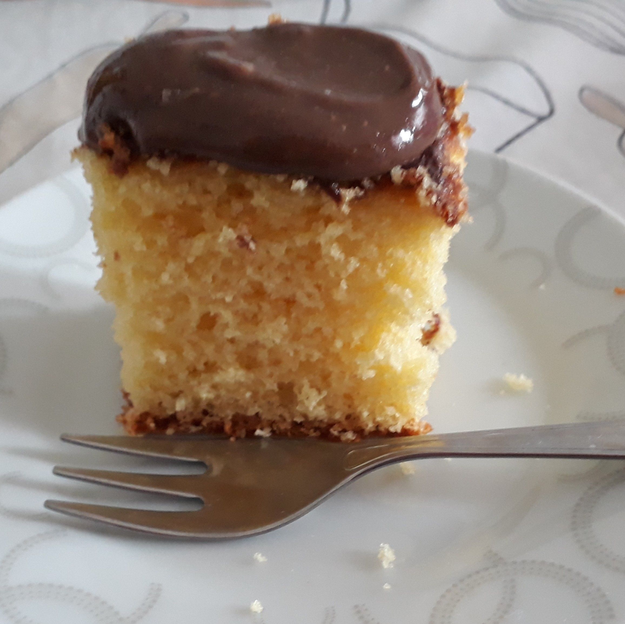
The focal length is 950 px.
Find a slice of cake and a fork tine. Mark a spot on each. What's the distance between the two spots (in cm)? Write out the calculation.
Slice of cake: at (275, 229), depth ≈ 15.9 cm
Fork tine: at (136, 517), depth ≈ 15.7 cm
Gap across the image ≈ 5.3 cm
Depth gap = 15.9 - 15.7 = 0.2 cm
Total distance = √(gap across the image² + depth gap²) = √(5.3² + 0.2²) = 5.3 cm
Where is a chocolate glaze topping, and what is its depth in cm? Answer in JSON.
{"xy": [266, 100], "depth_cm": 14.8}
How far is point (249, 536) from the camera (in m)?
0.157
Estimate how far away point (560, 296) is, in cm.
19.6
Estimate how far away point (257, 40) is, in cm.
16.4
